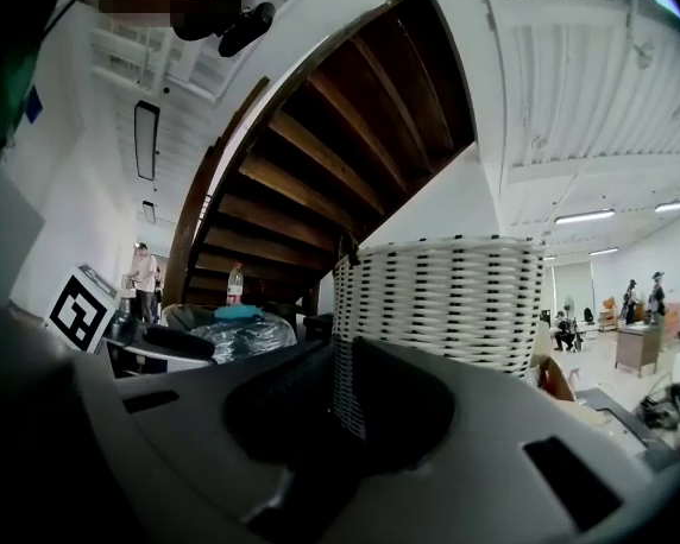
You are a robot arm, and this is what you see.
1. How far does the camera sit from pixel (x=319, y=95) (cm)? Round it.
62 centimetres
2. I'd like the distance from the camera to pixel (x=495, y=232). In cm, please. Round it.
111 centimetres
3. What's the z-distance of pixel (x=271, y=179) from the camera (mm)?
928 millimetres
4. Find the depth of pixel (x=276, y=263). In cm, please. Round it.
160 centimetres
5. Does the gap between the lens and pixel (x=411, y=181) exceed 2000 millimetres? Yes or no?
no
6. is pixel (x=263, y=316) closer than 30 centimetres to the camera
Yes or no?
no
